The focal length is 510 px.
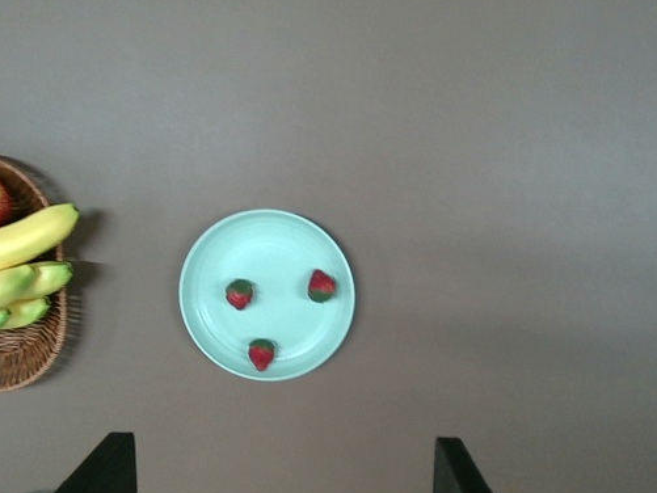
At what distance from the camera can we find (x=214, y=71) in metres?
0.567

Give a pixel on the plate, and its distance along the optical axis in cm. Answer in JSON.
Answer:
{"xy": [273, 235], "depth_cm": 58.6}

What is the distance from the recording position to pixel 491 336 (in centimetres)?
60.5

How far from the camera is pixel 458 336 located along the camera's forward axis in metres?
0.605

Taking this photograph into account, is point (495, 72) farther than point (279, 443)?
No

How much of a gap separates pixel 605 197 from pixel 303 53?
37.7cm

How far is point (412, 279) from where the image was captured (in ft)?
1.957

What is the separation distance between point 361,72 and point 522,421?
45.7 centimetres

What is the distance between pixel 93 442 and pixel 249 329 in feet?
0.830

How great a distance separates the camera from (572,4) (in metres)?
0.561

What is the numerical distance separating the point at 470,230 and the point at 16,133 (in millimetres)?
529

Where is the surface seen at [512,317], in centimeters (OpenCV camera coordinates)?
(21.8, 8.5, 60.3)

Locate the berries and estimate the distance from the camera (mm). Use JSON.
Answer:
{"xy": [239, 293], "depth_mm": 562}

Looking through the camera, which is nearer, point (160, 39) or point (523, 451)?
point (160, 39)

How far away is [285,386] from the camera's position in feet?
2.006

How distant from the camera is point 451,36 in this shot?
564mm

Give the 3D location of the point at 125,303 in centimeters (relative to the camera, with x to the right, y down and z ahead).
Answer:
(-24.3, 6.9, 59.9)

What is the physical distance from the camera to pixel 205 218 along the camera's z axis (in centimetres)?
58.7
